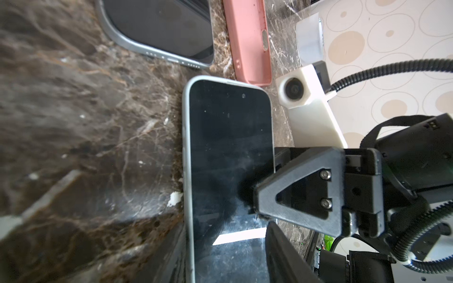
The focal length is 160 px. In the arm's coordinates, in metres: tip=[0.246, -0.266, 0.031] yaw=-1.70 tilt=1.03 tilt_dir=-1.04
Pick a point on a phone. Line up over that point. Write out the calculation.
Phone: at (161, 28)
Where the gripper would land: (211, 229)
Offset right in the image ≈ -0.035 m
Offset up in the image ≈ 0.106 m
Image right, in the arm's axes = (cos(yaw), sin(yaw)) = (cos(-1.70), sin(-1.70)) = (-0.129, -0.992)
Image up, in the arm's axes = (-sin(yaw), cos(yaw)) = (0.992, -0.129)
Move = offset right * image right + offset up * image up = -0.035 * (-0.129, -0.992) + 0.106 * (0.992, -0.129) = (0.110, 0.021) m
Goal = tip + move = (0.246, -0.266) + (0.110, 0.021) = (0.356, -0.245) m
Length of the move = sqrt(0.110^2 + 0.021^2) = 0.112 m
Lined up before the move (within 0.02 m)? 0.112 >= 0.02, so no
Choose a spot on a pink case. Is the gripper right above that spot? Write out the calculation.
Pink case: at (244, 12)
Where the gripper would land: (211, 229)
Offset right in the image ≈ 0.060 m
Offset up in the image ≈ 0.185 m
Image right, in the arm's axes = (cos(yaw), sin(yaw)) = (cos(-1.70), sin(-1.70)) = (-0.129, -0.992)
Image up, in the arm's axes = (-sin(yaw), cos(yaw)) = (0.992, -0.129)
Move = offset right * image right + offset up * image up = 0.060 * (-0.129, -0.992) + 0.185 * (0.992, -0.129) = (0.176, -0.083) m
Goal = tip + move = (0.246, -0.266) + (0.176, -0.083) = (0.422, -0.349) m
Length of the move = sqrt(0.176^2 + (-0.083)^2) = 0.195 m
Lined up (within 0.02 m)? 0.195 >= 0.02, so no
